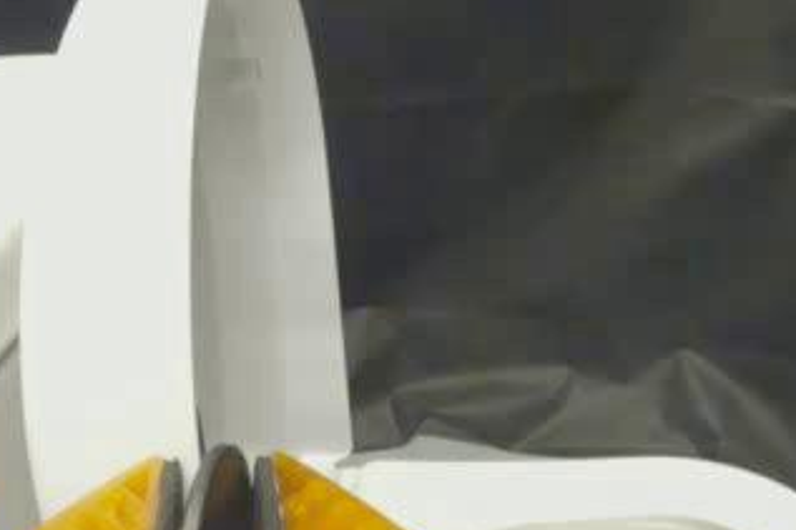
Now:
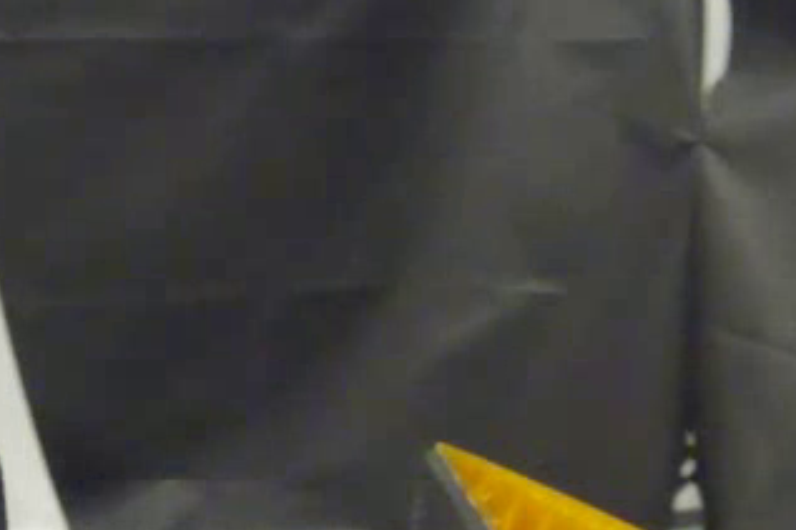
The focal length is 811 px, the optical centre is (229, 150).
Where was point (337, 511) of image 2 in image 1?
[545, 344]
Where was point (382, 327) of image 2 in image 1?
[625, 139]
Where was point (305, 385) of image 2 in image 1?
[536, 203]
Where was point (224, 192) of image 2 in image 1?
out of view
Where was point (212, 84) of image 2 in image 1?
out of view
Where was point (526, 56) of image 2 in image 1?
out of view
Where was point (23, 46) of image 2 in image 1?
out of view
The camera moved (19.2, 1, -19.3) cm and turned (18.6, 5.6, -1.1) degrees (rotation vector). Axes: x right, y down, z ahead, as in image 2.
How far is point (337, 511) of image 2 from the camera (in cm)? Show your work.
Same point in image 1: (545, 344)
Lens distortion: too large to triangulate
Estimated depth ≈ 116.8 cm
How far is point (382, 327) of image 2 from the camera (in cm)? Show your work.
Same point in image 1: (625, 139)
Lens distortion: too large to triangulate
Estimated depth ≈ 116.1 cm
